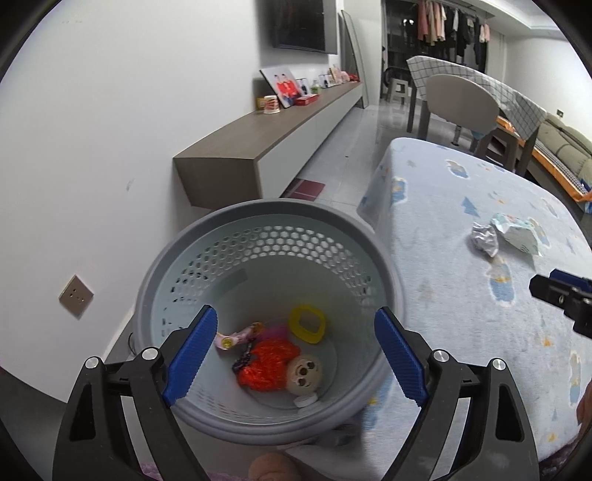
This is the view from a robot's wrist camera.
[request] Does point x=241, y=329 fall at a range of less than 6.8 in from the camera? Yes or no?
[reply] no
[request] Give the 3D distance separating point x=245, y=107 and point x=241, y=329.
[reply] 37.5 in
[request] What depth would a depth sensor at the camera report for point x=327, y=380?
[reply] 13.3 in
[request] Need to know if point x=471, y=201 is further from the camera than point x=245, y=107. Yes or no?
[reply] no
[request] how far away is point x=295, y=313 from the camera in this shot
[reply] 16.0 in
[request] Checking: how far is point x=421, y=278 from my camera right now?
[reply] 8.4 in
[request] What is the distance between the camera and point x=161, y=169?
[reply] 23.5 in
[request] Distance between point x=421, y=278 and point x=327, y=380 please
[reply] 9.6 in
